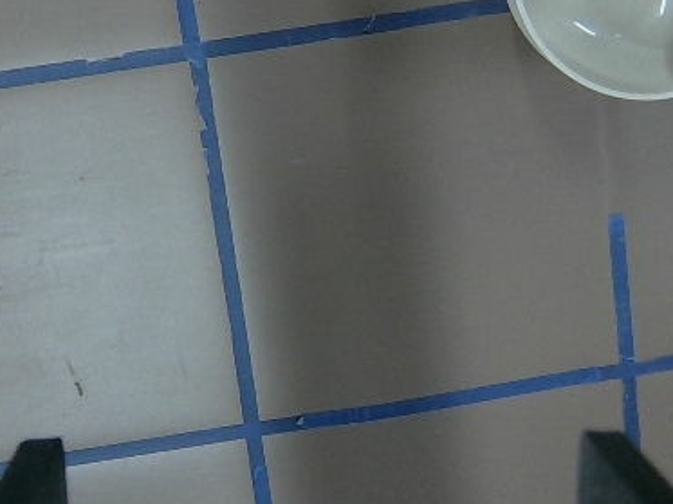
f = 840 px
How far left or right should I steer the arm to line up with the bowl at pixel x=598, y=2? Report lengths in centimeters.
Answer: right 18.8 cm
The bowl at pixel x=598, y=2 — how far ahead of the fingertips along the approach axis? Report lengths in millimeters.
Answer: 347 mm
